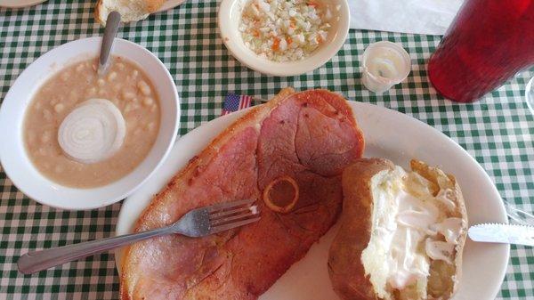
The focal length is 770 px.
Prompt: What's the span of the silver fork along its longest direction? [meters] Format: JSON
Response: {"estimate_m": 0.188}

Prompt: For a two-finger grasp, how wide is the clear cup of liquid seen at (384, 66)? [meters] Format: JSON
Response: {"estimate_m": 0.046}

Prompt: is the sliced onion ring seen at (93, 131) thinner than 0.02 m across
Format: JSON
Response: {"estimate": false}

